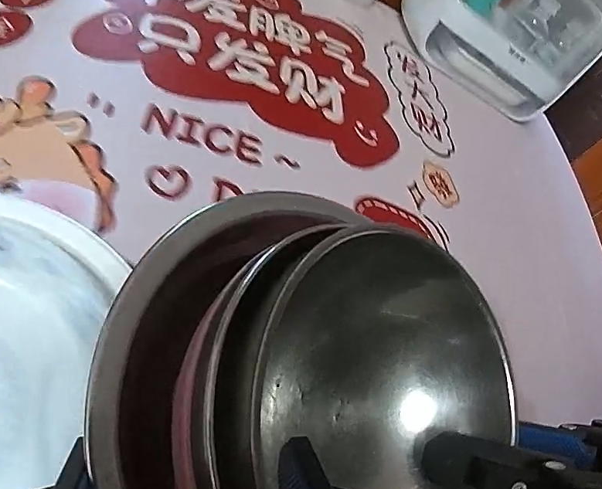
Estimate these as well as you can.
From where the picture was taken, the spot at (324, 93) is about 46.5 cm away.
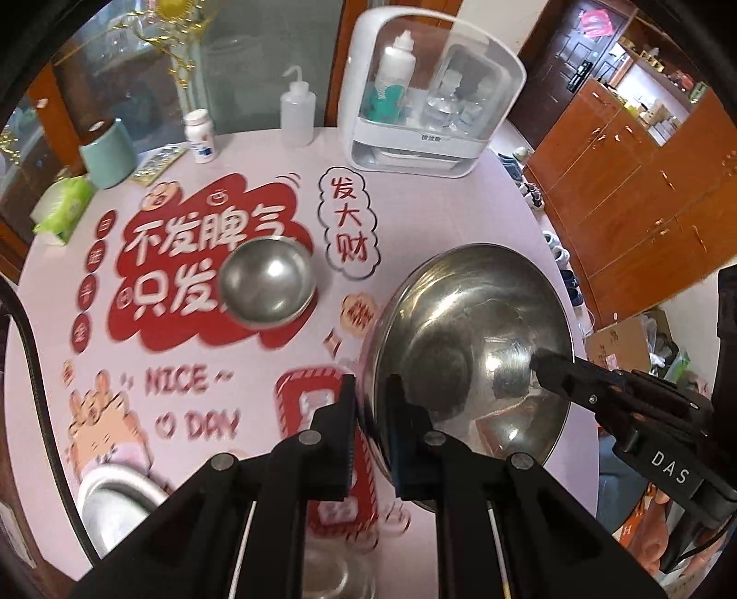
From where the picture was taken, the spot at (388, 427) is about 9.1 cm away.
